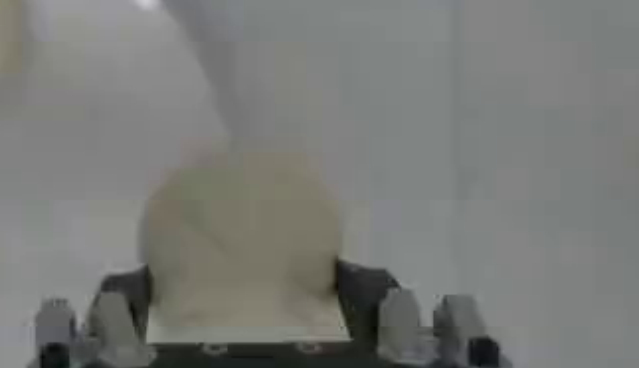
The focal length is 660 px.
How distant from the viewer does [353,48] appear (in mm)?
406

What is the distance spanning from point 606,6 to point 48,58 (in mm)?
361

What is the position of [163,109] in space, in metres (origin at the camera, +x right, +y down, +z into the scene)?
(-0.085, -0.040, 0.346)

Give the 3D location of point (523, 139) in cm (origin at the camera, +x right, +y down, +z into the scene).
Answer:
(12.5, -2.9, 43.3)

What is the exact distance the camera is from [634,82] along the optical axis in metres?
0.473

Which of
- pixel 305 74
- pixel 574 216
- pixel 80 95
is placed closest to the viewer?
pixel 80 95

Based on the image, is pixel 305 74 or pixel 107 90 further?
pixel 305 74

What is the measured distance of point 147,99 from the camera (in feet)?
1.120

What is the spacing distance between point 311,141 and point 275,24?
7.3 centimetres

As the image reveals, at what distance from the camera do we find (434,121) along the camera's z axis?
435 mm

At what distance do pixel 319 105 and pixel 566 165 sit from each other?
6.62 inches

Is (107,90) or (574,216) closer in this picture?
(107,90)

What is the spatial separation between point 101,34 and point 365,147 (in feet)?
0.573

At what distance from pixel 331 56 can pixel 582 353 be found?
0.825 feet

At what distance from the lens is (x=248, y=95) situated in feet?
1.231

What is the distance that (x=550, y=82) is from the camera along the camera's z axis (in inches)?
17.32

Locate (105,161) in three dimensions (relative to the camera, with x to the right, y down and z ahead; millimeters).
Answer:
(-113, -12, 335)

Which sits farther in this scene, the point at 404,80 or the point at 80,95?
the point at 404,80

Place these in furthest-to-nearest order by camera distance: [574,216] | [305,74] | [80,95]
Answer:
1. [574,216]
2. [305,74]
3. [80,95]

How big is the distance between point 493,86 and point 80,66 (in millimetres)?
252

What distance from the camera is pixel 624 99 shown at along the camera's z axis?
0.469m

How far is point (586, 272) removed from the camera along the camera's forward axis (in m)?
0.458

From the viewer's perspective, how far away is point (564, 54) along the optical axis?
444mm
